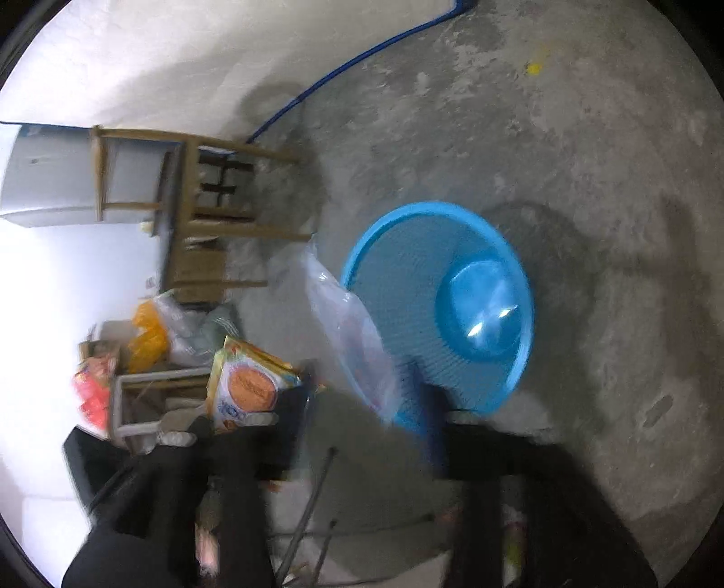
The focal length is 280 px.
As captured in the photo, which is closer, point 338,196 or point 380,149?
point 380,149

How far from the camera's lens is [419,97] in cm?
49.9

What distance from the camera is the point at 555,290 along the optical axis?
0.349 metres

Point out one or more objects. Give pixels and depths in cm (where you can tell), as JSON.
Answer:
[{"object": "small yellow scrap", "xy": [534, 68]}, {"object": "round blue plastic slatted basket", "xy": [407, 253], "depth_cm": 37.6}]

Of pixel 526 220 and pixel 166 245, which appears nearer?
pixel 526 220

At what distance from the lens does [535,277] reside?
0.373 meters

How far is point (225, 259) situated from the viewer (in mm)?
1406

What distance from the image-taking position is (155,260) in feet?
5.687

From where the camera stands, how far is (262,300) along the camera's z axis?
41.41 inches

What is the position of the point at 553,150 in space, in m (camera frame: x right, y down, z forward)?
(0.315, -0.241, 0.322)

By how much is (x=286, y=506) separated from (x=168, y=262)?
1.170 metres

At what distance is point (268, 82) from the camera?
72.6 cm

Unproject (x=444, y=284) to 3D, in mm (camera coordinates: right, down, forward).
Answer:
(146, -25, 461)

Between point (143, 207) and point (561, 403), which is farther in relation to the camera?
point (143, 207)

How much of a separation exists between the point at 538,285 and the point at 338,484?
79.9 centimetres

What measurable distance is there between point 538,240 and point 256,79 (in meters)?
0.983

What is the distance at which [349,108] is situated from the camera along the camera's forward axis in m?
0.669
